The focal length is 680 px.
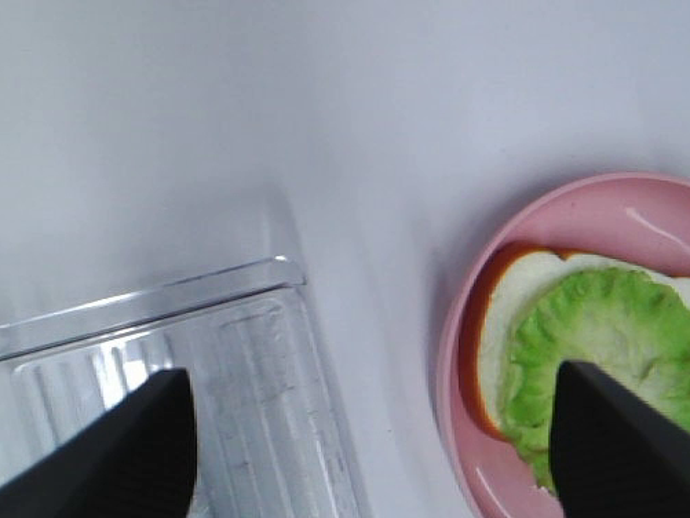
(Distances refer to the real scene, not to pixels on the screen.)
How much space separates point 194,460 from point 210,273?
0.204m

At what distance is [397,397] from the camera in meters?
0.335

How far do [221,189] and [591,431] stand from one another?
9.71 inches

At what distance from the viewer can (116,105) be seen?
1.028 feet

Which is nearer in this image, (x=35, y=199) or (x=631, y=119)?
(x=35, y=199)

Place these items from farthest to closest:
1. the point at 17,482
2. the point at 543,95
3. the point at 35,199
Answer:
the point at 543,95 → the point at 35,199 → the point at 17,482

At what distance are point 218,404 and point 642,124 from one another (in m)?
0.265

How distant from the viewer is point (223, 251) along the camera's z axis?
32.2cm

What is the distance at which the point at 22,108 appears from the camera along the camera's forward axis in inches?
12.05

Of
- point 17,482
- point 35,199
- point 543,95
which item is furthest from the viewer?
point 543,95

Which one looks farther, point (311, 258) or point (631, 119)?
point (631, 119)

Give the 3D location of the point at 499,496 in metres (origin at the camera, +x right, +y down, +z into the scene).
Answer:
(0.074, 0.114, 0.330)

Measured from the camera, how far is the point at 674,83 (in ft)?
1.209

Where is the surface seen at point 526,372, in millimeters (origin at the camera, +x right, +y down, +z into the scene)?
(84, 52, 314)

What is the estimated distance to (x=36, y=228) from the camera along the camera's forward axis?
0.307 metres

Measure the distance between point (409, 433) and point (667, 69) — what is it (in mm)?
241

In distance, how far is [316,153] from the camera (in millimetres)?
330

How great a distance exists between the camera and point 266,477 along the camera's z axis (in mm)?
322

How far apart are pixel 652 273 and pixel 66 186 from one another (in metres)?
0.280

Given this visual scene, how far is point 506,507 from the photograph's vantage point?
0.331 metres

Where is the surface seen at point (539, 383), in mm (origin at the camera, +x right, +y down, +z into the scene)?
(90, 58, 316)

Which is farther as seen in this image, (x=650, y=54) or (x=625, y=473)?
(x=650, y=54)

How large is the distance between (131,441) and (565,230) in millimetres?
289
